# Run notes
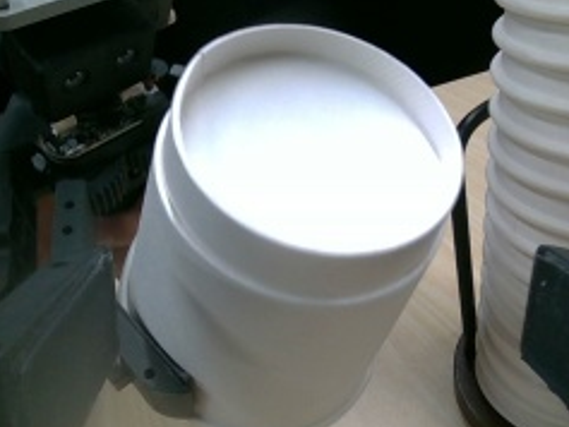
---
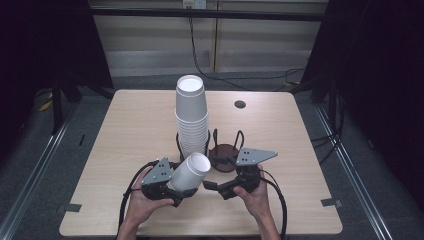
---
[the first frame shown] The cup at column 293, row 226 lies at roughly 9.8 cm from the camera.
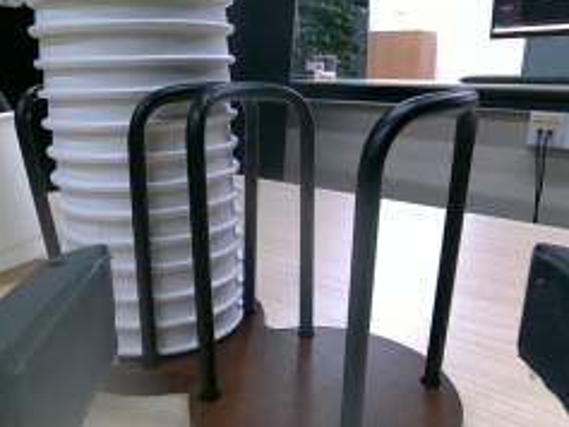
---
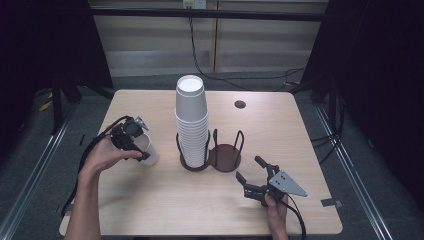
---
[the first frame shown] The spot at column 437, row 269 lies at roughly 32.5 cm from the camera.
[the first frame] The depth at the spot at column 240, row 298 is 10.2 cm.
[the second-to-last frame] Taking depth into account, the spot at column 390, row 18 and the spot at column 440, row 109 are 494.4 cm apart.
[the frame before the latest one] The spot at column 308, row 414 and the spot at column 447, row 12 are 465.3 cm apart.
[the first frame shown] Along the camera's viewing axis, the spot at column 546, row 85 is 14.7 cm out.
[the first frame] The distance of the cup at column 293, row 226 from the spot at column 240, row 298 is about 1.8 cm.
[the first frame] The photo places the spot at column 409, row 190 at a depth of 10.7 cm.
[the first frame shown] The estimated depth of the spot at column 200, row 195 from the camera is 9.4 cm.
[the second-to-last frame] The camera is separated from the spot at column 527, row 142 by 140.7 cm.
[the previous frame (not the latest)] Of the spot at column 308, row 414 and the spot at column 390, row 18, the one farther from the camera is the spot at column 390, row 18.
